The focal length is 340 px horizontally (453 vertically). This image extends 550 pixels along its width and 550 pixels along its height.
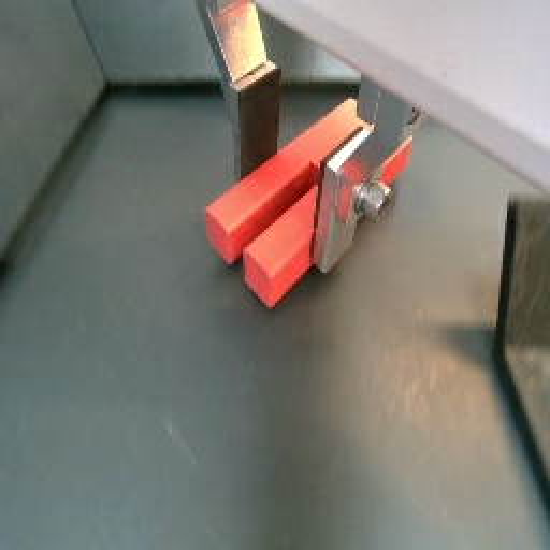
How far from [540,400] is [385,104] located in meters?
0.089

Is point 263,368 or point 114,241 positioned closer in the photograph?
point 263,368

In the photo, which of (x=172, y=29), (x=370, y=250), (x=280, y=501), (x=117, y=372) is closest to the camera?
(x=280, y=501)

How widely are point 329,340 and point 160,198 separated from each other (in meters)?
0.105

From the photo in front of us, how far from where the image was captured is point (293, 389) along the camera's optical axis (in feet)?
0.397

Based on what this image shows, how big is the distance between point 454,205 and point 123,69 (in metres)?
0.215

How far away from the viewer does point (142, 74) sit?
8.86 inches

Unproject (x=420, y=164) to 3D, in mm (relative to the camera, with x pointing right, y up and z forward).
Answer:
(86, 48, 189)

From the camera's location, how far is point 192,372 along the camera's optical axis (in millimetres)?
125

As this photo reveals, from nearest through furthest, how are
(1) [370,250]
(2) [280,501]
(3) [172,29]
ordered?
1. (2) [280,501]
2. (1) [370,250]
3. (3) [172,29]

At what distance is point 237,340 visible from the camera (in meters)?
0.132

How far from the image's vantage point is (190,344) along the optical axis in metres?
0.131

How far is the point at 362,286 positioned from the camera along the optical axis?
14.5cm

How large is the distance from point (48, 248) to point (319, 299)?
128mm

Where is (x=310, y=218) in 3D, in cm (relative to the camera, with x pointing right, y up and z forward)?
(1.8, 1.9, 14.4)

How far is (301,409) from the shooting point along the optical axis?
11.7 cm

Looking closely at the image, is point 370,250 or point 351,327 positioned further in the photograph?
point 370,250

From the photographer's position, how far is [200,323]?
0.136 meters

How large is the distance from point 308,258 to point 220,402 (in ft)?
0.187

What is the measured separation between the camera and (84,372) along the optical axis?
0.410 ft

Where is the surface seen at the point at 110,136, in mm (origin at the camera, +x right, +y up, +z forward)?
(-98, 66, 207)

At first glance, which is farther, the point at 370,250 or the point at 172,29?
the point at 172,29
